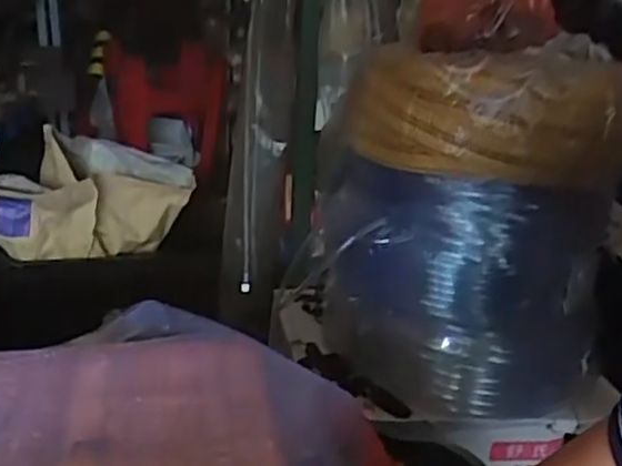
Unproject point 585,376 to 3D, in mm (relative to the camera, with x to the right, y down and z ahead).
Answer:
(355, 186, 969)

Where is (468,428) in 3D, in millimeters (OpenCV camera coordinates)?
(198, 247, 943)

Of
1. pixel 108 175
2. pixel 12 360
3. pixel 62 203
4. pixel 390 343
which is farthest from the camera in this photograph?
pixel 108 175

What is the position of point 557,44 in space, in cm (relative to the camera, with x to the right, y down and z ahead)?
(30.4, -23.3, 92.6)

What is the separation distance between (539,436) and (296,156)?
2.078 feet

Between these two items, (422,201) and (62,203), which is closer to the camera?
(422,201)

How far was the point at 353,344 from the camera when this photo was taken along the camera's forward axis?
0.99 m

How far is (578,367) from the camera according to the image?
3.151ft

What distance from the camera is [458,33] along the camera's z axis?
87.6 centimetres

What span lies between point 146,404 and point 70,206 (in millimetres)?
678

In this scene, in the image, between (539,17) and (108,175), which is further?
(108,175)

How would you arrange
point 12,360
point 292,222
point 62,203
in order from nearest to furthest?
point 12,360, point 62,203, point 292,222

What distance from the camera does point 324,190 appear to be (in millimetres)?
1139

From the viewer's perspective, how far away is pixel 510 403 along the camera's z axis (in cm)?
94.3

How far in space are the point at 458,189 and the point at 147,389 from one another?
476 mm

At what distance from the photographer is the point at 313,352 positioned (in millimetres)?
1025

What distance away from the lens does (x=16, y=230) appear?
3.650ft

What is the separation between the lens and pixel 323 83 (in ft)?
3.54

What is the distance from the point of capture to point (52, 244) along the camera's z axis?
1.16 meters

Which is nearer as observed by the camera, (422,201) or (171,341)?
(171,341)

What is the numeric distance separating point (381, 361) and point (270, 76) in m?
0.53

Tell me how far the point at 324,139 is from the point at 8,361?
68.3 centimetres

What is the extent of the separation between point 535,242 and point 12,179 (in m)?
0.72
